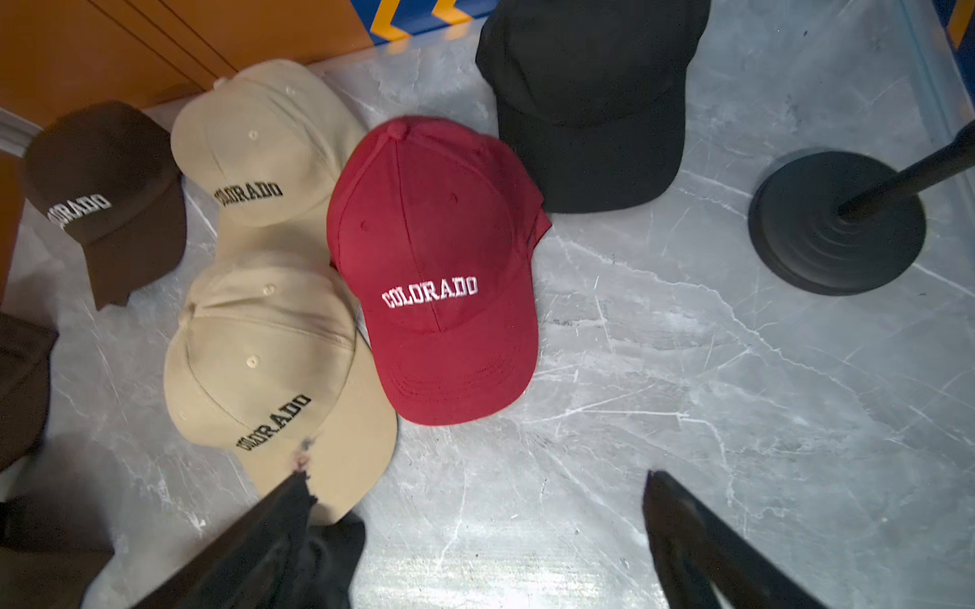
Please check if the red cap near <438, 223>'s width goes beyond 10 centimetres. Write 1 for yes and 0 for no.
1
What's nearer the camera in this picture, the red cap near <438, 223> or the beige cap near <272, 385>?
the red cap
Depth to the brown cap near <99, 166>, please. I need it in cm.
39.4 centimetres
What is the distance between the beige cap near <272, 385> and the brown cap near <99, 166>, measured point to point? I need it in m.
0.350 metres
